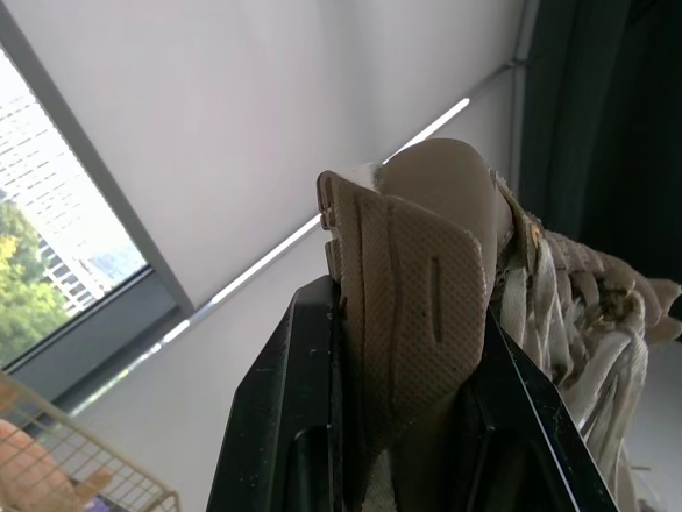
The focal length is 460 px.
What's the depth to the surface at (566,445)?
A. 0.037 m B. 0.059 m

B.

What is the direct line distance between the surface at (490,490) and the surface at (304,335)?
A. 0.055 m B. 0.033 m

B.

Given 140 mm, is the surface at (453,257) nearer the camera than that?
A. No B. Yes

B.

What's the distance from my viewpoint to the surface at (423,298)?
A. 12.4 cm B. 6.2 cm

B.

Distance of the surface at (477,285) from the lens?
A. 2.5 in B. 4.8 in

A.

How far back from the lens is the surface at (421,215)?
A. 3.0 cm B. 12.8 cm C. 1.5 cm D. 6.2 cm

D.

